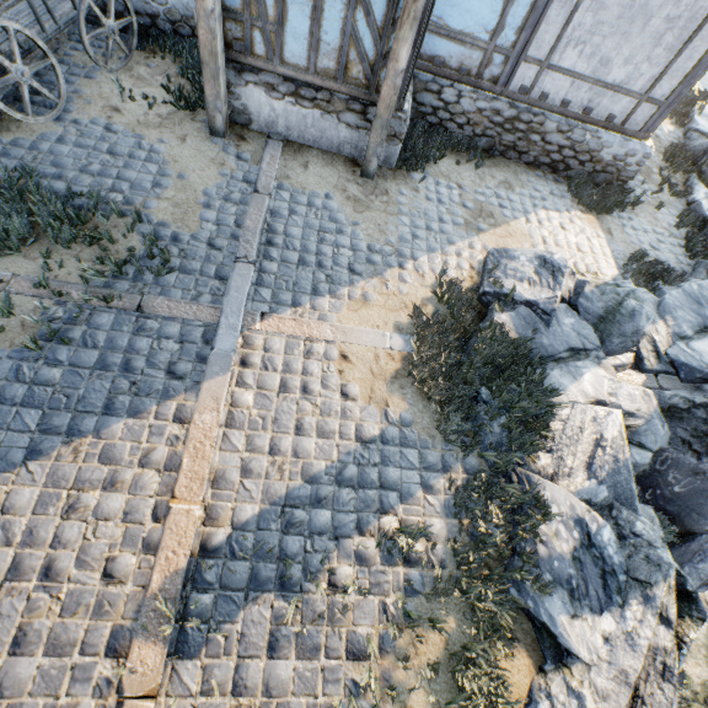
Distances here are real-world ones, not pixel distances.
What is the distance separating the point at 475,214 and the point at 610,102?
3.36 meters

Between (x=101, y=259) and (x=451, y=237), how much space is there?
513 cm

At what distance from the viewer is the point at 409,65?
579 cm

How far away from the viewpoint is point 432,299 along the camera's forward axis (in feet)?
19.2

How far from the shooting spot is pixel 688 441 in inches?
228

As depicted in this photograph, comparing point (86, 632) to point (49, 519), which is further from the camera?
point (49, 519)

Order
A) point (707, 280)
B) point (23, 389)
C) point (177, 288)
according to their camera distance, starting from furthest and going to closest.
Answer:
point (707, 280) > point (177, 288) > point (23, 389)

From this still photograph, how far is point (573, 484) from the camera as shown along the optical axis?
4.76 m

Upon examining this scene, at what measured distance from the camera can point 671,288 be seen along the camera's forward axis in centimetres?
670

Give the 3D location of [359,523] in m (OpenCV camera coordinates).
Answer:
(0.06, 1.77, 4.13)

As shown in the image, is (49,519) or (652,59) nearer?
(49,519)

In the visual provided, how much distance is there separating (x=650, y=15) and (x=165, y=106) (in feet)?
26.3

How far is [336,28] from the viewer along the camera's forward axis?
5563mm

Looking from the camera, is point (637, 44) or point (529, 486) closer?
point (529, 486)

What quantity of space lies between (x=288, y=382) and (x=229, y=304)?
4.26 feet

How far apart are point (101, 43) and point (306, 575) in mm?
9519

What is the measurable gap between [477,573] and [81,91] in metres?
9.09

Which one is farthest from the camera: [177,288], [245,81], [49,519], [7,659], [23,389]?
[245,81]

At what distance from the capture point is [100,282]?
185 inches

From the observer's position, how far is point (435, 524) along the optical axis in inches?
169

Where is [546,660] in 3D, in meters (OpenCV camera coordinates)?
(1.88, 2.99, 3.84)

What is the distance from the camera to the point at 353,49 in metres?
5.75

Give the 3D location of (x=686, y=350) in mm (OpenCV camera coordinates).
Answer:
(5274, -49, 6182)
